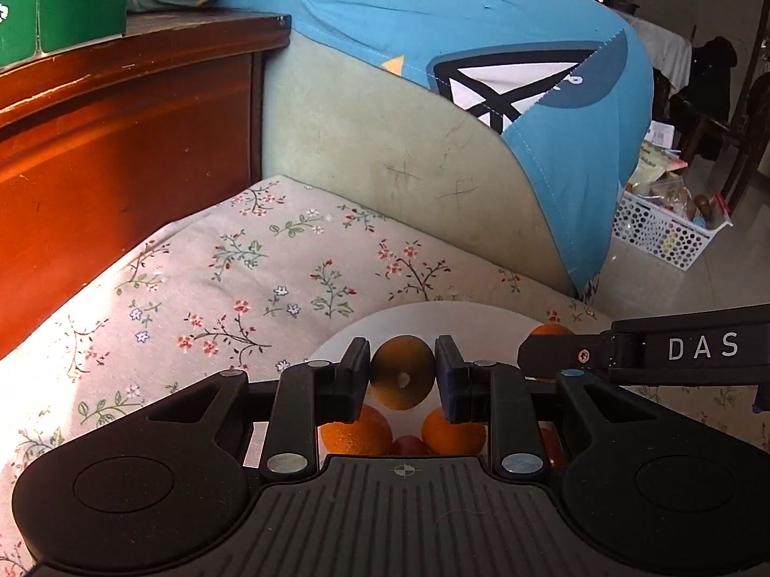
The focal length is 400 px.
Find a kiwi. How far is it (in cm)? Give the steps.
Location: (403, 362)
Endpoints: (402, 335), (402, 410)
Span in pixels = 410 − 335 = 75 px
Actual span ≈ 2.7 cm
Depth = focal length × actual span ÷ span in pixels = 400 × 2.7 ÷ 75 = 14.4 cm
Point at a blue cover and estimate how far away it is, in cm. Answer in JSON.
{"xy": [571, 105], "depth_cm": 23.2}
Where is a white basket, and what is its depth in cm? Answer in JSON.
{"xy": [651, 228], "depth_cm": 100.6}
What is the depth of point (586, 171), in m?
0.25
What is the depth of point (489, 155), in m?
0.28
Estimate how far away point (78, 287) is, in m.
0.22
